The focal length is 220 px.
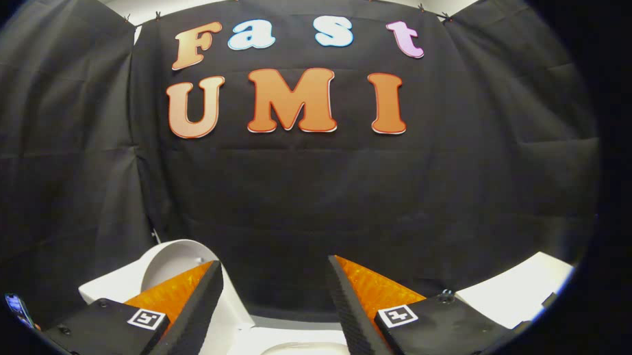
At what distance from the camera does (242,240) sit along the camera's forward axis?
106.2 centimetres

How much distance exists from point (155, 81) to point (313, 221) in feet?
4.189

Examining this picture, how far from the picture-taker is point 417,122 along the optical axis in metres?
0.997

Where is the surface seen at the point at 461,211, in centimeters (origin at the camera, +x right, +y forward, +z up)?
(85.0, 103.9, -22.9)

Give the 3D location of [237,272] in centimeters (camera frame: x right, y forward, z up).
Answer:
(-42.4, 109.7, -63.6)

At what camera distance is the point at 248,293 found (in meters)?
1.126

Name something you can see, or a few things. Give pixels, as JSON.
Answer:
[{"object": "white lid", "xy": [174, 264]}]

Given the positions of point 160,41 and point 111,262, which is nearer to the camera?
point 111,262

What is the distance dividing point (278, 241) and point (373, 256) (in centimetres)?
51.1

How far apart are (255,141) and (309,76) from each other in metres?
0.442

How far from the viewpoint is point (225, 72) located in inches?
36.43

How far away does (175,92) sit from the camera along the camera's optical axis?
915 mm

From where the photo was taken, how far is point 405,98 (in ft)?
3.226

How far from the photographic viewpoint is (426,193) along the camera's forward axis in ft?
3.405

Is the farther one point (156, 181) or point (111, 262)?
point (156, 181)

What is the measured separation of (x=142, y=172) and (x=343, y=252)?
3.905ft

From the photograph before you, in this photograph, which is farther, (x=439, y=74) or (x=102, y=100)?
(x=439, y=74)

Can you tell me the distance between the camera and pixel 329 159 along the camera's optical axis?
3.295 feet
